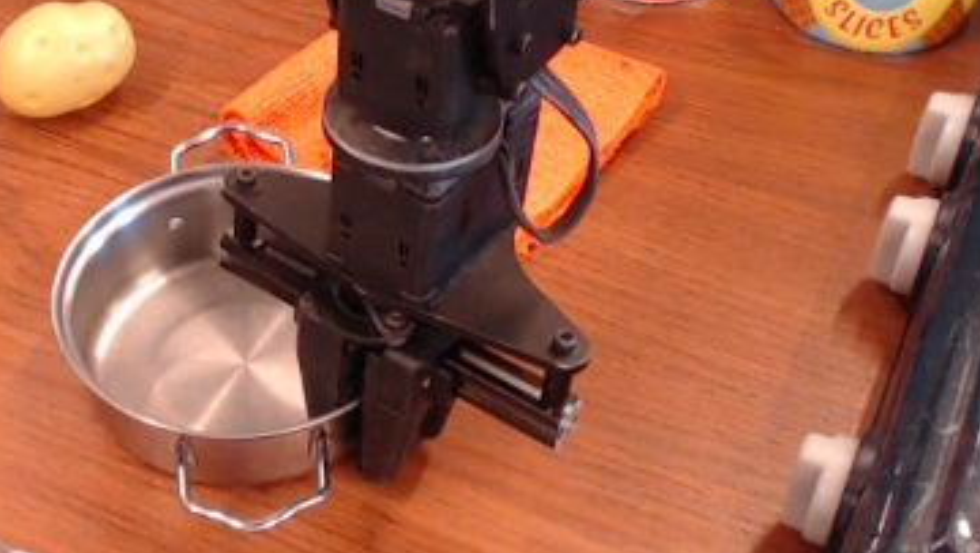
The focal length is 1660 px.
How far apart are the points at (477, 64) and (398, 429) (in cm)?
10.0
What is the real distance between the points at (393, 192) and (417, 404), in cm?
5.7
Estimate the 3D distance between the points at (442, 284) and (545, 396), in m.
0.035
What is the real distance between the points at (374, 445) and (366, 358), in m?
0.024
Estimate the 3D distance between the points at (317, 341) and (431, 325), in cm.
3.0
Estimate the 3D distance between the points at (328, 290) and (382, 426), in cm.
3.6
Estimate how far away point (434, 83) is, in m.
0.341
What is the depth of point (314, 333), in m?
0.404
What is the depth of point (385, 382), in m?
0.396
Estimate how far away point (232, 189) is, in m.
0.411
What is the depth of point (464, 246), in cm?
38.5
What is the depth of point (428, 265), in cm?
37.3
